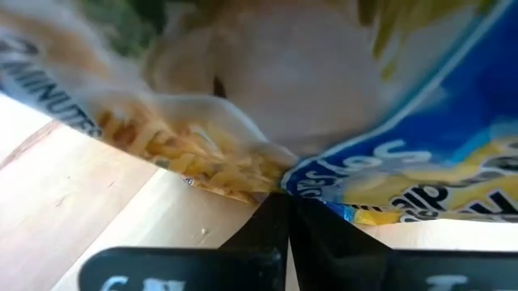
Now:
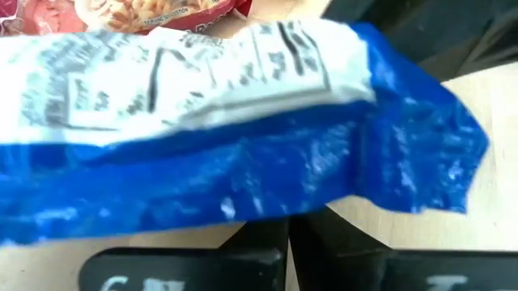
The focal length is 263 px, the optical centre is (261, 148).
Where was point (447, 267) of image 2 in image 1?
on the gripper
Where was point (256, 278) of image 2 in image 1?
on the gripper
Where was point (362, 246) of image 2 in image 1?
on the gripper
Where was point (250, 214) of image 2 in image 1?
moved
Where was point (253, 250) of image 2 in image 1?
on the gripper
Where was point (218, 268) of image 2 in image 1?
on the gripper
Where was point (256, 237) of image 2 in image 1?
on the gripper
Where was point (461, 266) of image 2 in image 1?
on the gripper
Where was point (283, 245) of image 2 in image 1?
on the gripper
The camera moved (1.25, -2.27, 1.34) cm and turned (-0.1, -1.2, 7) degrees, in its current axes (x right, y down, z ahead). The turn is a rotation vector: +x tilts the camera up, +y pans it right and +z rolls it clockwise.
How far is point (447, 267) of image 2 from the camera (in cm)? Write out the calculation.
In image 1: it moves with the camera, so can't triangulate
Estimated depth ≈ 3.5 cm
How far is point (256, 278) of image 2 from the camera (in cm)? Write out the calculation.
In image 1: it moves with the camera, so can't triangulate
Estimated depth ≈ 3.6 cm
